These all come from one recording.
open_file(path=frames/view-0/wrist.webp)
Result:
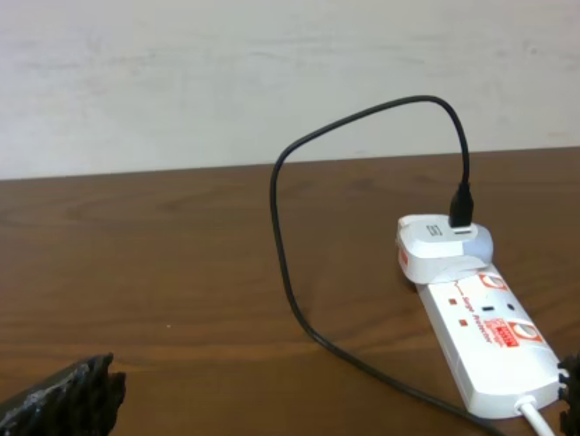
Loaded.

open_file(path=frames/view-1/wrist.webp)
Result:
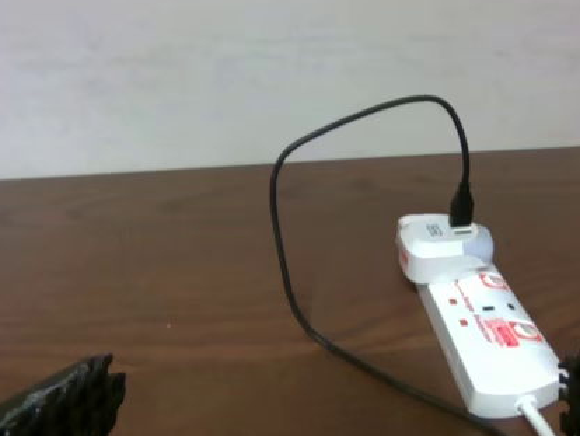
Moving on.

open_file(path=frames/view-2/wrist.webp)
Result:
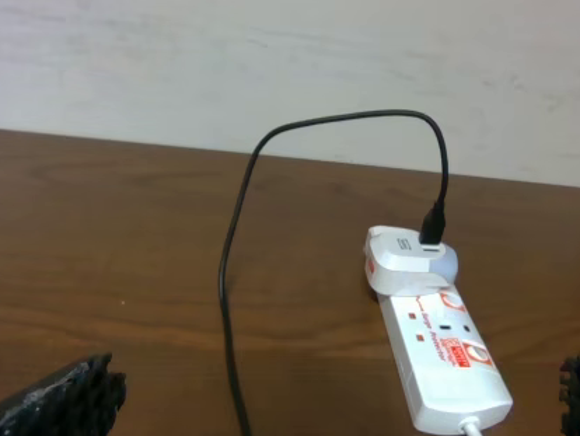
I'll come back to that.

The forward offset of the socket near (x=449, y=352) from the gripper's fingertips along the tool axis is 0.17 m.
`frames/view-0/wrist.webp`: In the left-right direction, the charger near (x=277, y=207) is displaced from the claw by 0.06 m left.
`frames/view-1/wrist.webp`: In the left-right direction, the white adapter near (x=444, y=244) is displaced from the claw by 0.08 m right.
